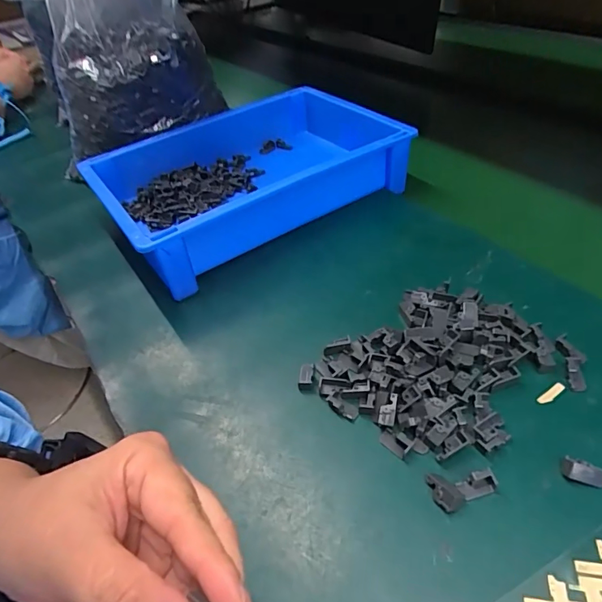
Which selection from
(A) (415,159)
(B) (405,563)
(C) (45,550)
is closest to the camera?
(C) (45,550)

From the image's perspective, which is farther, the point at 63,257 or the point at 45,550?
the point at 63,257

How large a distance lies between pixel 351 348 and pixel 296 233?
0.520ft

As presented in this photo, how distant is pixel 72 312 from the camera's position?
1.334ft

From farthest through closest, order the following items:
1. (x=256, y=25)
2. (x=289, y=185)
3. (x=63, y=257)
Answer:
1. (x=256, y=25)
2. (x=63, y=257)
3. (x=289, y=185)

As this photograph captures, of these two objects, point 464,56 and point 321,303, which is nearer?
point 321,303

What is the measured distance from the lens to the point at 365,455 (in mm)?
295

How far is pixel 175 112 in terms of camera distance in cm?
49.7

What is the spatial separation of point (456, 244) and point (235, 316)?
0.22 meters

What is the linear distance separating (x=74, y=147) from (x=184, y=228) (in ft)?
0.88

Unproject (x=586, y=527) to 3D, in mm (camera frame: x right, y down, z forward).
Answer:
(155, 123, 245)

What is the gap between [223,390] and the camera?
0.35 m

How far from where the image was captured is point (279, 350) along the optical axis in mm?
375

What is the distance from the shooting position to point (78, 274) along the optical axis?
0.44m

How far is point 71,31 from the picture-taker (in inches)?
17.31

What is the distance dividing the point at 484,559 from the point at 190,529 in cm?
16.6

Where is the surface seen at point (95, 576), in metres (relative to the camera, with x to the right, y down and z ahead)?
(-0.069, 0.092, 0.152)

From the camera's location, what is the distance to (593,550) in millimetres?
237

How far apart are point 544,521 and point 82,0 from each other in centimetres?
57.8

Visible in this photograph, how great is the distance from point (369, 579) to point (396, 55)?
0.81 metres

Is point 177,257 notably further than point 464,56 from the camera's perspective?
No

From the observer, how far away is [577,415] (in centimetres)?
29.4

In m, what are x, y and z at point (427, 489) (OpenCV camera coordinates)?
(0.076, 0.113, 0.271)
